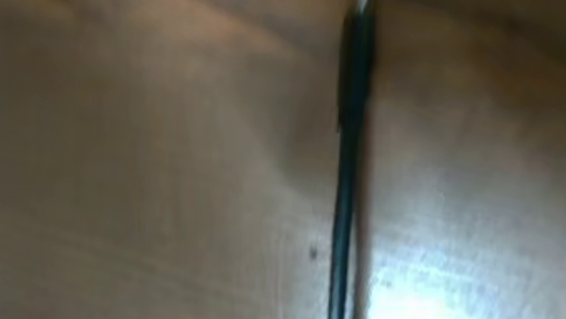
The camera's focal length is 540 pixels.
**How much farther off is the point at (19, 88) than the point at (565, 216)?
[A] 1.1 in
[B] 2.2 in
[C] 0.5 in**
[B] 2.2 in

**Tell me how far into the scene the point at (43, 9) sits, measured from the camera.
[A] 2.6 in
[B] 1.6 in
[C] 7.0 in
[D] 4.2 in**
[C] 7.0 in

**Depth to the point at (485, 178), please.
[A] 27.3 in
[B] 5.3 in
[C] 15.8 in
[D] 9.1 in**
[B] 5.3 in

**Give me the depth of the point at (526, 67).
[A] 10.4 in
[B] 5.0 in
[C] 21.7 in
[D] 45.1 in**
[B] 5.0 in

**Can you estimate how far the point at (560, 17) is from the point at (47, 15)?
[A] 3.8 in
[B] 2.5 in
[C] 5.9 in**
[C] 5.9 in

